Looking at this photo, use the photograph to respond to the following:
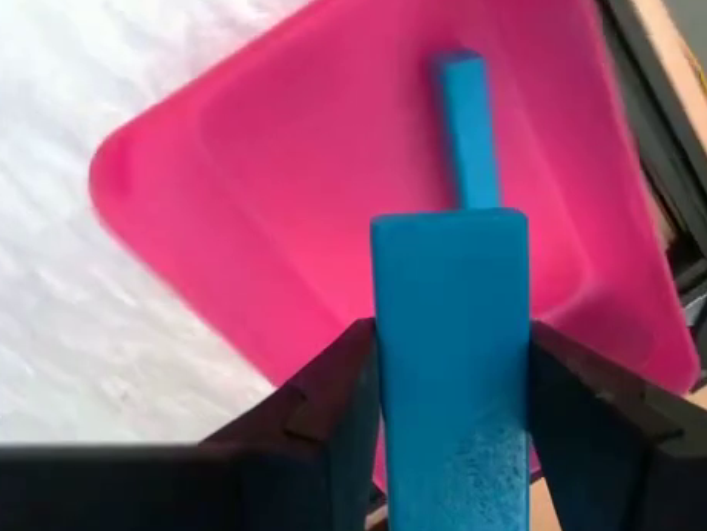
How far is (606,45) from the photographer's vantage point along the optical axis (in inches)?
6.57

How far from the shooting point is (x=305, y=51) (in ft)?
0.556

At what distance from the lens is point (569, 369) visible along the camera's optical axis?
7.7 cm

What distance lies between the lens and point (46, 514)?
3.6cm

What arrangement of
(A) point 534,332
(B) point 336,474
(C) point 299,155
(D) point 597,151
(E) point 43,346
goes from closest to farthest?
(B) point 336,474
(A) point 534,332
(D) point 597,151
(C) point 299,155
(E) point 43,346

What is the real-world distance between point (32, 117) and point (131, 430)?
15.3cm

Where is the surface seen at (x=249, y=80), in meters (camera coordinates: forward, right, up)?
(0.173, -0.035, 0.064)

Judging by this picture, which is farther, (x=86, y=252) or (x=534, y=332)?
(x=86, y=252)

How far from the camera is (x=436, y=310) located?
0.091 m

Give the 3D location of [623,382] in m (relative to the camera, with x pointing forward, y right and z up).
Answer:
(0.073, 0.042, -0.018)

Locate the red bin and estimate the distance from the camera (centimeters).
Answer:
[287, 186], 19.3 centimeters

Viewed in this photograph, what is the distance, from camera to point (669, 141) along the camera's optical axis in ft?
0.607

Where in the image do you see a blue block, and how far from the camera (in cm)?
[451, 293], 9.0 cm

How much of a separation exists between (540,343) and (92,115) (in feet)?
0.541

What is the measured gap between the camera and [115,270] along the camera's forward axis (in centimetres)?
20.8

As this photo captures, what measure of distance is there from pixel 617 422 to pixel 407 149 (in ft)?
0.467

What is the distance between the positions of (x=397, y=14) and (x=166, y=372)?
0.182 m

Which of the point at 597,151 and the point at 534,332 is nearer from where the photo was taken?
the point at 534,332

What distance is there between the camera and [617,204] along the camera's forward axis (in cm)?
16.5
